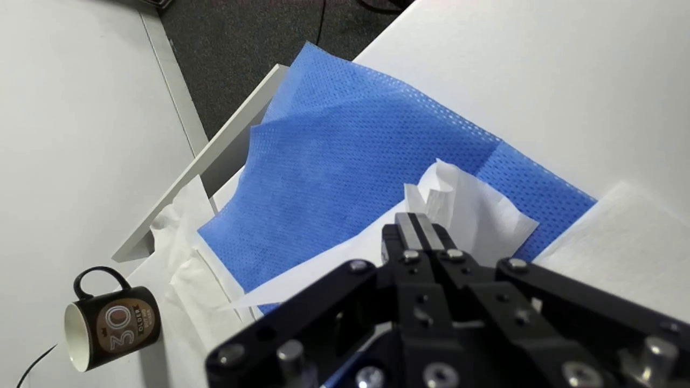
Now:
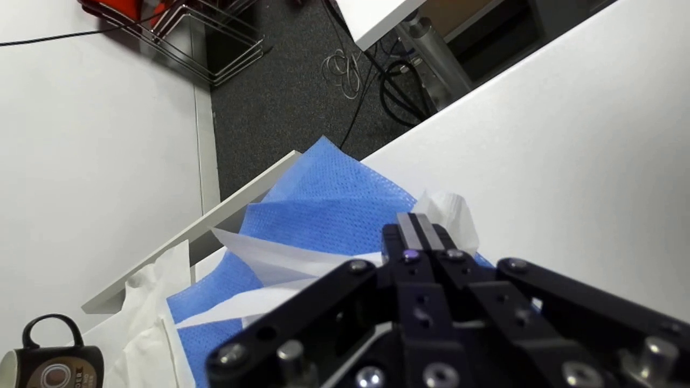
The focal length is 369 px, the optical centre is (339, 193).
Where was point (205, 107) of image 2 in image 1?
[159, 36]
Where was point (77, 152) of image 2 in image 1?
[44, 113]
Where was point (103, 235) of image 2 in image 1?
[102, 190]
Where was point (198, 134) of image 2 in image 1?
[162, 68]
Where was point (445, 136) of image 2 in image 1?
[435, 17]
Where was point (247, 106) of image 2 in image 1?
[204, 25]
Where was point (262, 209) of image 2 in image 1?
[266, 130]
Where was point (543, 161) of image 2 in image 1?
[537, 24]
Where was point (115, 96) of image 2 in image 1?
[59, 42]
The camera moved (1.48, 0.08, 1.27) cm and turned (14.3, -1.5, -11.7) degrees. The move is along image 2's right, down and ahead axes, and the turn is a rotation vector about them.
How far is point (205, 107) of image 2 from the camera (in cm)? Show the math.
In image 1: (159, 36)
Lens distortion: small
Without the rotation = (159, 36) rotated by (-14.3, 1.5, 11.7) degrees = (208, 108)
Parallax in x = 208 - 205 = 3 px, too small to triangulate
Estimated depth ≈ 224.5 cm
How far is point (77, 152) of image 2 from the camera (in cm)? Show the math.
In image 1: (44, 113)
Lens distortion: small
Without the rotation = (44, 113) rotated by (-14.3, 1.5, 11.7) degrees = (83, 153)
Parallax in x = 83 - 77 = 6 px, too small to triangulate
Estimated depth ≈ 150.8 cm
